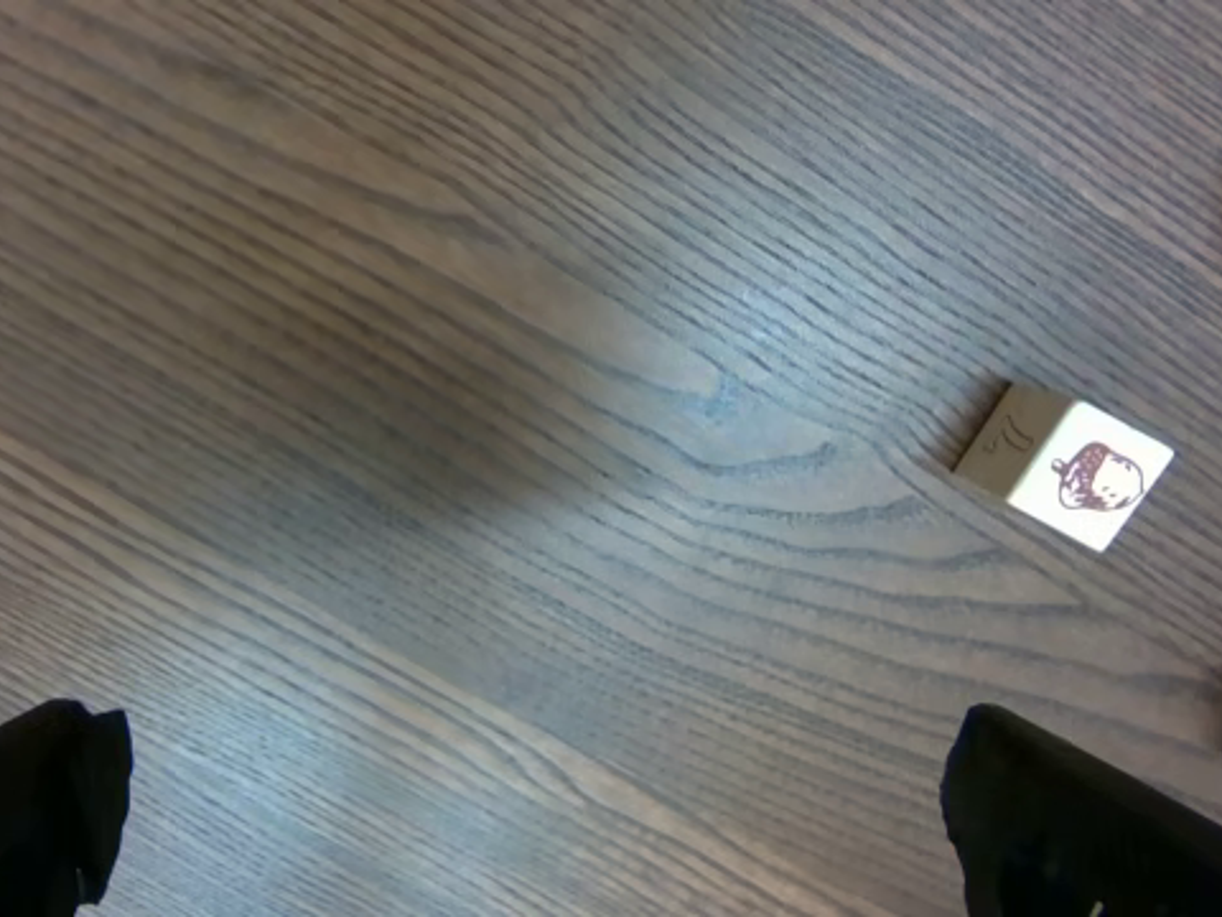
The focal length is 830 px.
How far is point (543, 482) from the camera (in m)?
0.24
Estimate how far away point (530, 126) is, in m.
0.22
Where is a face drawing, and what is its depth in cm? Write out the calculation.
Position in the image: (1103, 485)
Edges: (1060, 477), (1141, 477)
Span in the image = 1141 - 1060 = 81 px
Real span ≈ 2.0 cm
Depth = focal length · real span / span in the image = 830 · 2.0 / 81 = 20.5 cm
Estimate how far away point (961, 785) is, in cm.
9.2
